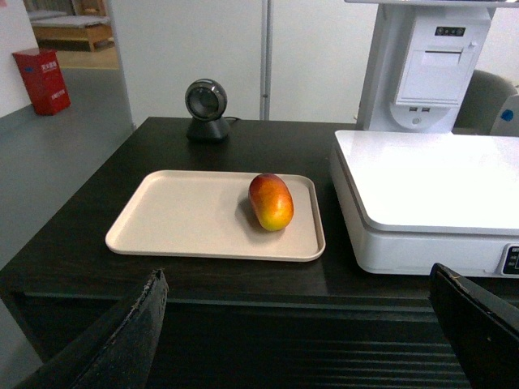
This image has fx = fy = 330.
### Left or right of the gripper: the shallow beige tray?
Relative to the end effector, the shallow beige tray falls on the left.

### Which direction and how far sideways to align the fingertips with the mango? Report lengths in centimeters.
The lateral offset of the mango from the gripper fingertips is 0.3 cm to the left.

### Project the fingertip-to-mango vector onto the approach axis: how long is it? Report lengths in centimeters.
The forward offset of the mango from the gripper's fingertips along the gripper's pointing direction is 33.2 cm.

